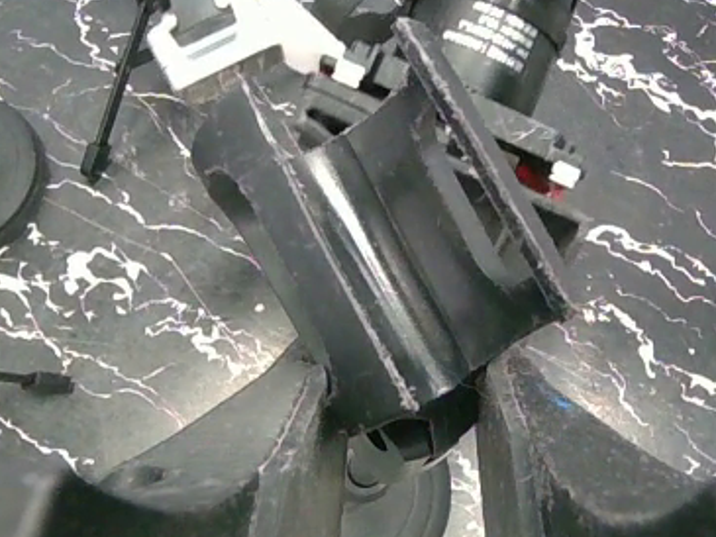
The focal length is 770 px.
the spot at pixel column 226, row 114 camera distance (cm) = 12
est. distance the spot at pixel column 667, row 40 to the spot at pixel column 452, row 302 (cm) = 51
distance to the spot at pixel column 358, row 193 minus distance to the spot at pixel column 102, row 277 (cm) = -33
